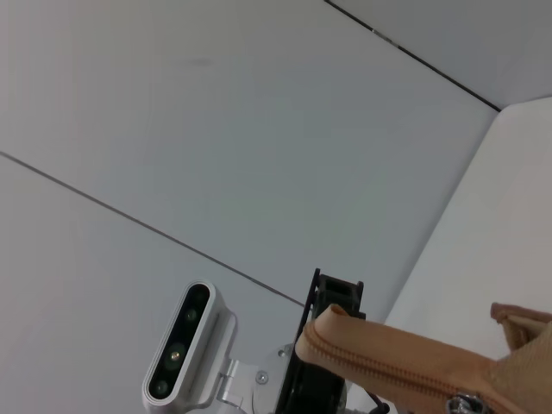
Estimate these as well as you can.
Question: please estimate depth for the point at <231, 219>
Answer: Approx. 74.7 cm.

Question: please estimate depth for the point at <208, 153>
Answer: Approx. 73.4 cm.

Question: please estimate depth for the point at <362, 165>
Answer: Approx. 77.0 cm.

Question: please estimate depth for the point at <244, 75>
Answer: Approx. 73.2 cm.

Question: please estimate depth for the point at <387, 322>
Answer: Approx. 77.6 cm.

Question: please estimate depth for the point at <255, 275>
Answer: Approx. 76.0 cm.

